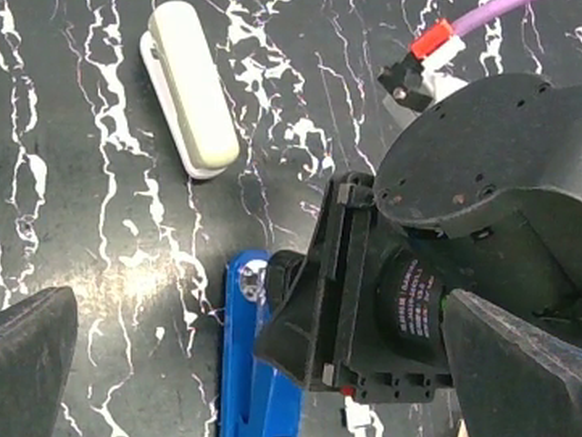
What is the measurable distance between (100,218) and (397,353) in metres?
0.209

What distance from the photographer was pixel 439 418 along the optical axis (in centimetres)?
44.3

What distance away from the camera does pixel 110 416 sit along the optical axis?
365 mm

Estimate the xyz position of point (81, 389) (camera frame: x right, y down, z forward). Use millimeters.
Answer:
(-123, 100, 362)

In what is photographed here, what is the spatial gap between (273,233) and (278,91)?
4.07 inches

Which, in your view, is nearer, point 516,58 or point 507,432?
point 507,432

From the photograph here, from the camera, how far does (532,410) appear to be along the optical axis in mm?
102

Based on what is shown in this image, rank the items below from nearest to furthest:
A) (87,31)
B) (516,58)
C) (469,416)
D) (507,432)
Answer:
1. (507,432)
2. (469,416)
3. (87,31)
4. (516,58)

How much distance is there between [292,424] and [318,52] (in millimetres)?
267

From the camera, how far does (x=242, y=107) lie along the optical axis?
43.9cm

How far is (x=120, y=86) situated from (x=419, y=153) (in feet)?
0.896

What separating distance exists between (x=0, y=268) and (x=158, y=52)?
0.159 metres

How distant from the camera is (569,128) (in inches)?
6.13

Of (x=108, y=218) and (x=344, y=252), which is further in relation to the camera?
(x=108, y=218)

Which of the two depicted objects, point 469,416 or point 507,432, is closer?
point 507,432

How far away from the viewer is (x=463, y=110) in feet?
0.630

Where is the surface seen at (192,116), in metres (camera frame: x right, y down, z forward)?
(-0.059, -0.061, 0.380)

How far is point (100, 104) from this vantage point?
15.86 inches

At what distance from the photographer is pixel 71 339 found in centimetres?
14.8

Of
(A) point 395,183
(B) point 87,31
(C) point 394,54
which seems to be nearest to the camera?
(A) point 395,183

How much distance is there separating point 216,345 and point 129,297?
0.063 m

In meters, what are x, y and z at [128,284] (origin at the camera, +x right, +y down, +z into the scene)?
(-0.100, 0.041, 0.385)

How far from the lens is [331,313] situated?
27.9 centimetres
